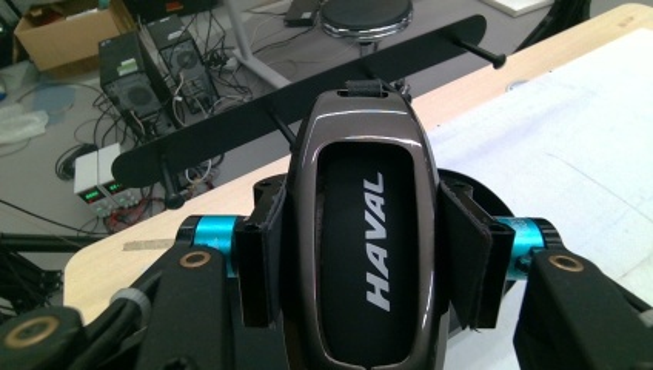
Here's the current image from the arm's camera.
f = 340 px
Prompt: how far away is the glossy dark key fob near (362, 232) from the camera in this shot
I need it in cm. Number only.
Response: 9.0

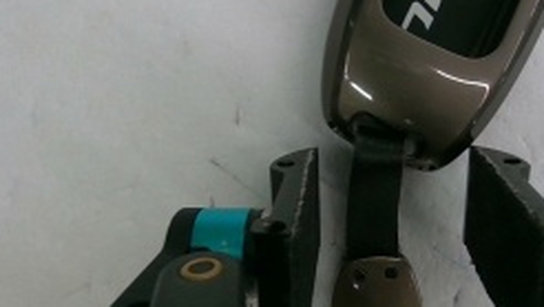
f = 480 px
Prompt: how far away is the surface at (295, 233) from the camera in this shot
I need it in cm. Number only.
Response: 6.8

